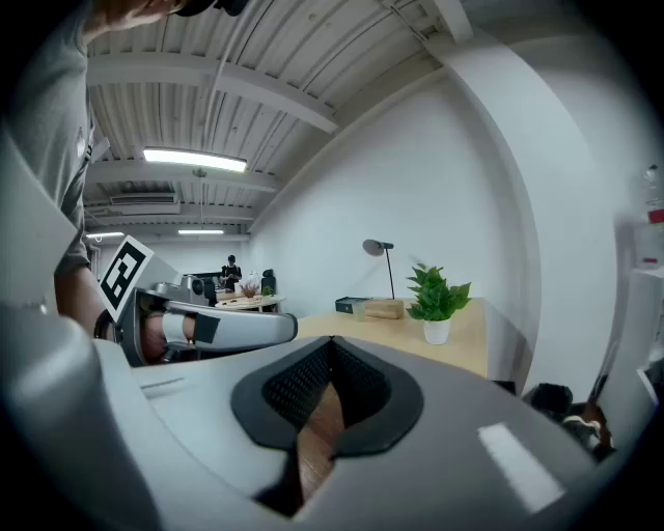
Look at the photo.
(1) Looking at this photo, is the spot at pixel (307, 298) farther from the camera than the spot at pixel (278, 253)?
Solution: No.
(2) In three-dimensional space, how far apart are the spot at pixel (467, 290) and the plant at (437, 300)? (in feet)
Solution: 0.4 ft.
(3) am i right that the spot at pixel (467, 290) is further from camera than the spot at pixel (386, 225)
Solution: No.
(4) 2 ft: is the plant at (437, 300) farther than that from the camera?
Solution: No.
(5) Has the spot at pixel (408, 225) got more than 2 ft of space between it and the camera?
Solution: Yes.
